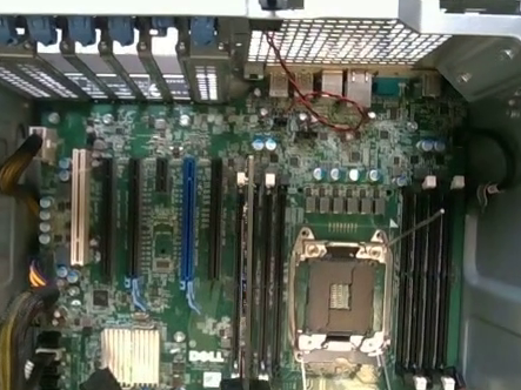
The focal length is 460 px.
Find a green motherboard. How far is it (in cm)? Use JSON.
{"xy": [153, 308], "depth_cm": 35.9}
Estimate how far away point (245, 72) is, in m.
0.322
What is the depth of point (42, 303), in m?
0.290
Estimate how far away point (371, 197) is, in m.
0.349
